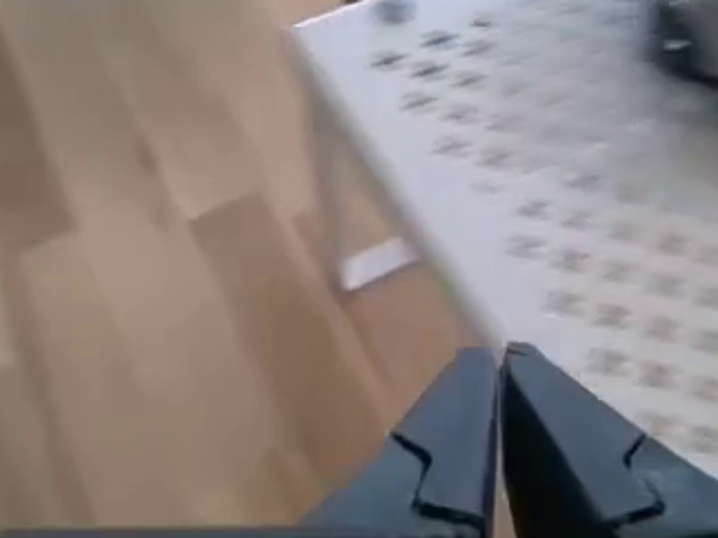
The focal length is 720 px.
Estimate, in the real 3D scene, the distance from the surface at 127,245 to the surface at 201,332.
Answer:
Around 5.8cm.
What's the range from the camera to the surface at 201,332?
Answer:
Around 32.6cm.
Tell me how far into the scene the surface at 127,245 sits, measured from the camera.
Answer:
Around 34.6cm.
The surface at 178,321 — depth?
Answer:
Around 32.9cm.
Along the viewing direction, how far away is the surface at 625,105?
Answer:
Around 18.6cm.
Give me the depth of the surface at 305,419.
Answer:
Around 30.8cm.
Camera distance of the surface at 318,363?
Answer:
Around 31.9cm.
